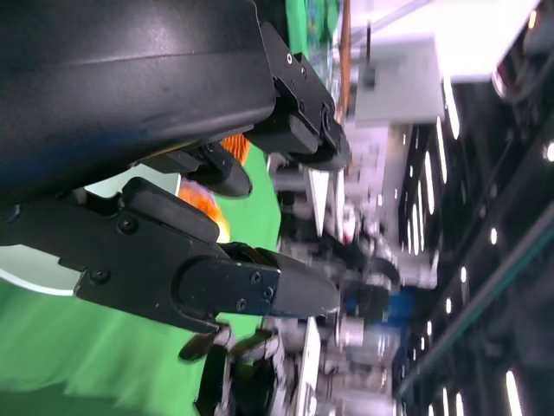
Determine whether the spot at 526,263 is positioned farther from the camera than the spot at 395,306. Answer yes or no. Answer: no
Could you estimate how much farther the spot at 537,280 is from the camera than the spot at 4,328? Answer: about 12.5 ft
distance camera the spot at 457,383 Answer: about 18.0 ft
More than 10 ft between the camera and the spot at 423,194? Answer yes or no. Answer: yes
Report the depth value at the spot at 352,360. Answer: about 19.3 ft
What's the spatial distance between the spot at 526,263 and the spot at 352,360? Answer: about 10.4 ft
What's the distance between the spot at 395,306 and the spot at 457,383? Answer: about 5.0 ft
